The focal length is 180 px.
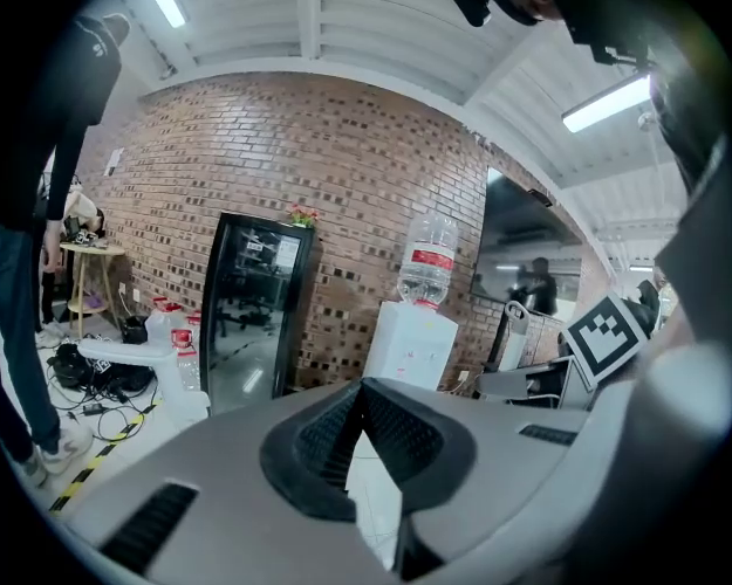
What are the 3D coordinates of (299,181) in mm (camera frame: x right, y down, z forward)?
(-420, -696, 967)

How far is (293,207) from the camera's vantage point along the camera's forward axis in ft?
3.042

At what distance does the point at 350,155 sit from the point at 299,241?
0.842m

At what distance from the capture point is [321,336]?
1.097m

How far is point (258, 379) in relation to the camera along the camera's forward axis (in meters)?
0.625

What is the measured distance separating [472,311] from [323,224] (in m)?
1.269

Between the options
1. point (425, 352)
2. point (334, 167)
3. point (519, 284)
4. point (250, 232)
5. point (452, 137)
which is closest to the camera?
point (250, 232)

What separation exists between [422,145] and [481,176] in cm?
58.8

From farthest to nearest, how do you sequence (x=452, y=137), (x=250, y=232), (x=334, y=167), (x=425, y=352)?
1. (x=452, y=137)
2. (x=334, y=167)
3. (x=425, y=352)
4. (x=250, y=232)

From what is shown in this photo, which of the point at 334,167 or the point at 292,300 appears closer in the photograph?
the point at 292,300

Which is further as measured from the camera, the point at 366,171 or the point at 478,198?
the point at 478,198

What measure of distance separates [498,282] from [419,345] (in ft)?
1.828

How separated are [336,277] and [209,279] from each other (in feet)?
2.210

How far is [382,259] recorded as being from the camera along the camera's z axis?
111.0 centimetres

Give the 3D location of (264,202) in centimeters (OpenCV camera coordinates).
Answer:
(-63.5, -55.8, 94.5)

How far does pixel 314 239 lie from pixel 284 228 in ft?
0.391

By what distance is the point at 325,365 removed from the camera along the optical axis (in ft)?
3.682

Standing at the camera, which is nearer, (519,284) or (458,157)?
(519,284)

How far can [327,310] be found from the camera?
1.086 meters

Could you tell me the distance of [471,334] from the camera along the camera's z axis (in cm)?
130.0

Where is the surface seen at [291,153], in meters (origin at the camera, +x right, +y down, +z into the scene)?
(-0.492, -0.910, 0.932)

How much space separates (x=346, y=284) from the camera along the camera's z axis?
108.9 centimetres

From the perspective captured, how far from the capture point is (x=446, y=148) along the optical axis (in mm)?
1108
